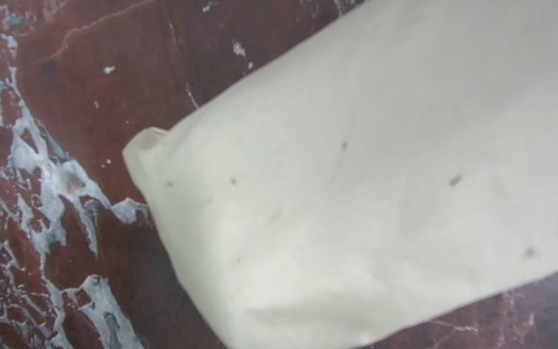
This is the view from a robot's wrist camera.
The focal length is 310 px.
Prompt: From where this photo was taken, how far away is the spot at pixel (93, 283)? No need to be exact. Say it as you would aloud.
Response: Thirteen centimetres.

Prompt: what is distance of the spot at pixel (19, 85) to the camera
No need to be exact. Say it as you would aloud.
Response: Twelve centimetres.

Prompt: how far away is the spot at pixel (140, 258) from the camera in this shot
No need to be exact. Say it as you would aloud.
Response: Twelve centimetres.

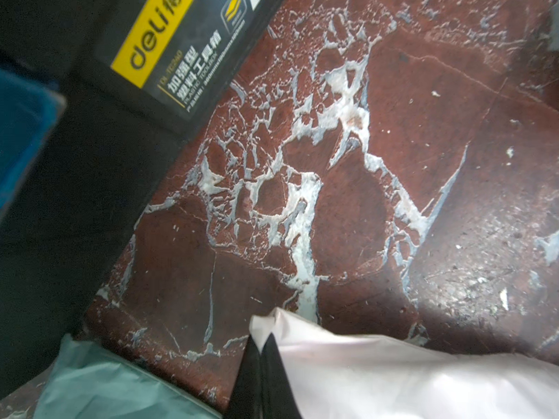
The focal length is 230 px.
Prompt: From where this photo was taken, how far away is the spot at pixel (384, 43)? No need to be exact. Say it as you would aloud.
Response: Fifteen centimetres.

Prompt: what is distance of the spot at pixel (150, 349) to the camera
No need to be exact. Say it as you would aloud.
Response: Sixteen centimetres.

Prompt: how far away is the spot at pixel (447, 57) from the camera in this shot
No need to be exact. Say it as you would aloud.
Response: Fifteen centimetres.

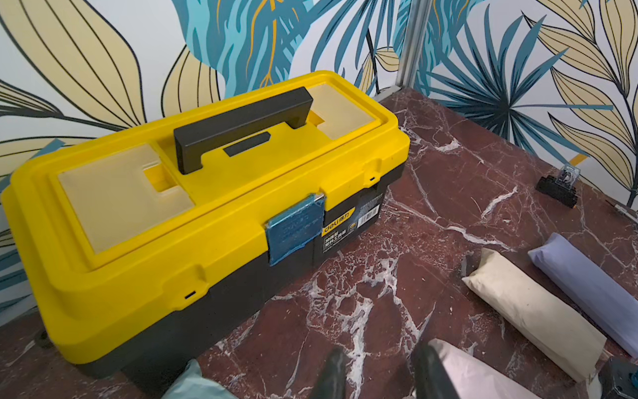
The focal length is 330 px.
Prompt: From where this photo was taken, how far away is the spot at pixel (25, 298)? No need to be exact. Say it as you would aloud.
Response: Forty-six centimetres.

Prompt: what is distance of the spot at pixel (184, 313) to the camera
No need to be exact. Say it as you would aloud.
Response: Thirty-one centimetres.

Prompt: how far away is the spot at pixel (368, 123) from the camera in this shot
No need to be exact. Say it as you would aloud.
Response: Thirty-nine centimetres.

